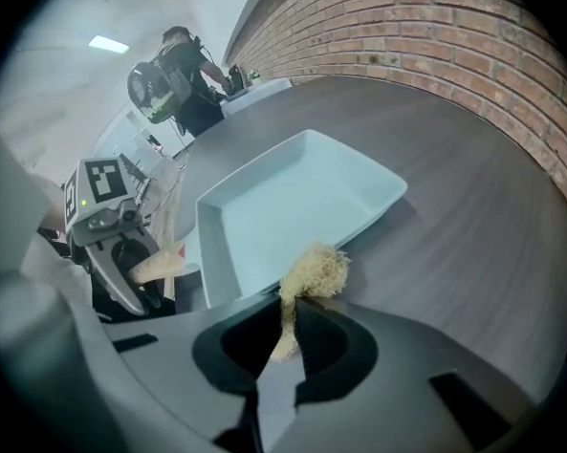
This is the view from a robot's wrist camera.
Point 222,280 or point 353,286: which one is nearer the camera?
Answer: point 353,286
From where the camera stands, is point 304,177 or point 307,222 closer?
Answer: point 307,222
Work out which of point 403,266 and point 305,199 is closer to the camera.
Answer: point 403,266
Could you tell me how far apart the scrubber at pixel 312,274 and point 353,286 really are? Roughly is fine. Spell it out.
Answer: five centimetres
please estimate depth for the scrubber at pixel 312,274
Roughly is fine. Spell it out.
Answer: ten centimetres
